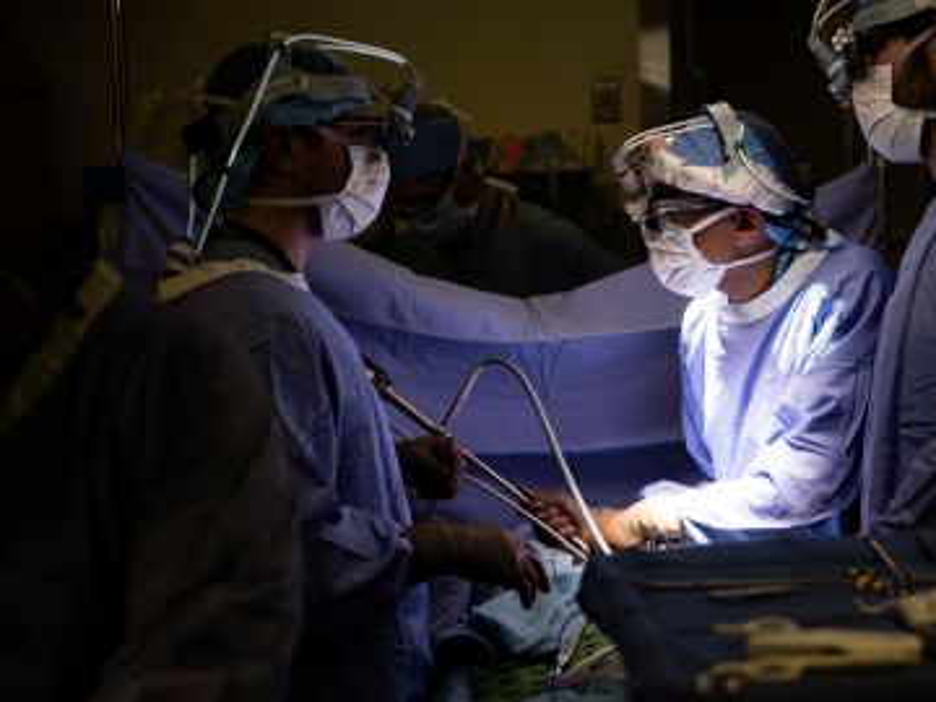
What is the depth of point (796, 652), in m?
1.133
